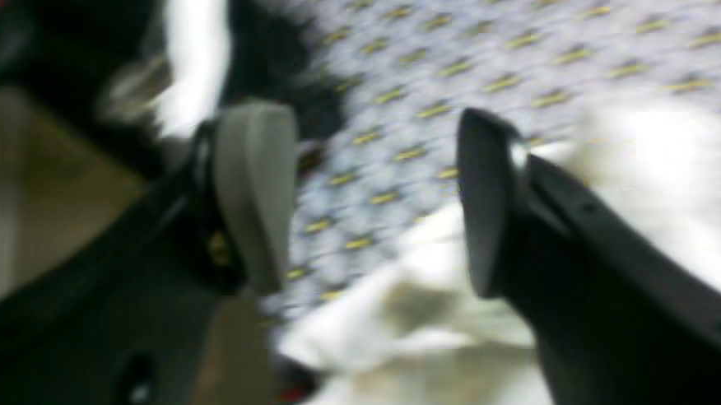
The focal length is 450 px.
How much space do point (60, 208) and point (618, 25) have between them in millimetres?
1584

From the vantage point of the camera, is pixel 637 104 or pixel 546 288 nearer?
pixel 546 288

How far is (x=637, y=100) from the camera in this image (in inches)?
8.25

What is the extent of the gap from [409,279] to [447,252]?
22 millimetres

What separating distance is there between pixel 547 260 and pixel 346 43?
22.1 cm

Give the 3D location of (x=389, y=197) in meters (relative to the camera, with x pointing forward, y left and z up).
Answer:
(0.236, -0.016, 0.003)

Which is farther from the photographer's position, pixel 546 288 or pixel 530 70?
pixel 530 70

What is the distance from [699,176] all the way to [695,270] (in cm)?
4.2

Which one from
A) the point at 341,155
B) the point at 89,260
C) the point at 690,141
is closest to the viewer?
the point at 89,260

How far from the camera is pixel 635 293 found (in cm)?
6.0

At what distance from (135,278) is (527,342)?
0.572 ft

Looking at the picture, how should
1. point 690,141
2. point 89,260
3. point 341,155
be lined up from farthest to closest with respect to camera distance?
point 341,155, point 690,141, point 89,260

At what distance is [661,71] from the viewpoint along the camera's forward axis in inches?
8.23

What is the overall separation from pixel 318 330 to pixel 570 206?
168 mm

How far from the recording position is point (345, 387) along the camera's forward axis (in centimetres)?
21.6

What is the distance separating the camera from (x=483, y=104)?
0.232m

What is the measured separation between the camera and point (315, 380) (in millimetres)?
221

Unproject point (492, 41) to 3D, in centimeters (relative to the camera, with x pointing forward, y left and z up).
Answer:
(24.0, -7.3, 8.8)

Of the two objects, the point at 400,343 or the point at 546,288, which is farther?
the point at 400,343

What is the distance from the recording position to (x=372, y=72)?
0.847 ft

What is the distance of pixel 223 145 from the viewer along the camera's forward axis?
0.085 m

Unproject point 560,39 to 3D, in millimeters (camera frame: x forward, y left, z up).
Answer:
(228, -105, 86)

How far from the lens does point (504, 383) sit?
19.8 cm
